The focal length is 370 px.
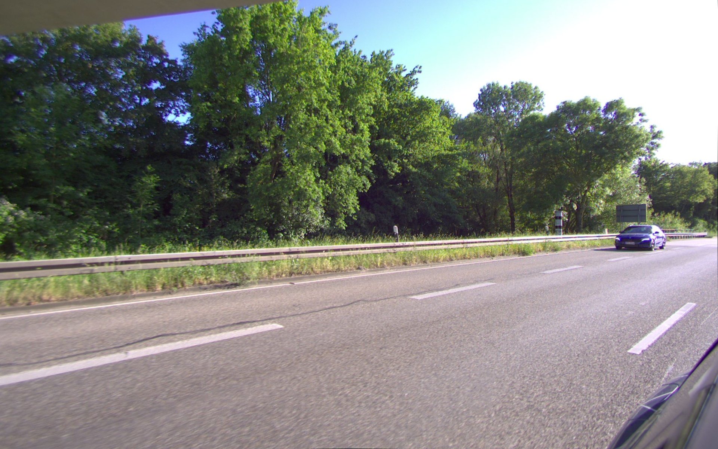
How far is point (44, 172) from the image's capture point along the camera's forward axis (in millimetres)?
15714

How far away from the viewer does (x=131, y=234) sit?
18.0 meters

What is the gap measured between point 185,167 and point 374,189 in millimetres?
13616

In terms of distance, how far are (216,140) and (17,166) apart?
11637 mm

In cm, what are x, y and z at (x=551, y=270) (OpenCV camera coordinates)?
(590, 144, 1110)

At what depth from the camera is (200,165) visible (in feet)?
75.3

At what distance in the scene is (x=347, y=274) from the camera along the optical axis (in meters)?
10.5

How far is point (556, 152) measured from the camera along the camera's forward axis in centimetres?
3044

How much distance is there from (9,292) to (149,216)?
49.6ft

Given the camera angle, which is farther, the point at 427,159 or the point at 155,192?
the point at 427,159

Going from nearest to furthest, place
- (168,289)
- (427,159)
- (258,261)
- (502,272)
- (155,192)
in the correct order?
1. (168,289)
2. (258,261)
3. (502,272)
4. (155,192)
5. (427,159)

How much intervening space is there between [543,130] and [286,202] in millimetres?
25511

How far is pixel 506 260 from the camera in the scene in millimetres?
14108

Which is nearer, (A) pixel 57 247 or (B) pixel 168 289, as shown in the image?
(B) pixel 168 289

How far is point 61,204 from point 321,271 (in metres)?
16.2

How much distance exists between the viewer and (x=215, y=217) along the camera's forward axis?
19.4 meters

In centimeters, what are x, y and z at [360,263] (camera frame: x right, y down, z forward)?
(18, 125, 1122)

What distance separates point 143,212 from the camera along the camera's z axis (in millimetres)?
20294

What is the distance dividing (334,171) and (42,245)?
13.1 metres

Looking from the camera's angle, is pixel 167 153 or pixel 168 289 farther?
pixel 167 153

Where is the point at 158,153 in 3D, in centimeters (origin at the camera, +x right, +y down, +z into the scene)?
(-1208, -397, 2294)

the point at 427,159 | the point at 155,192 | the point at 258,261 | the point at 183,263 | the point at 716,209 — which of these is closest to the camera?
the point at 183,263

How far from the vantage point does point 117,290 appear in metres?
7.30
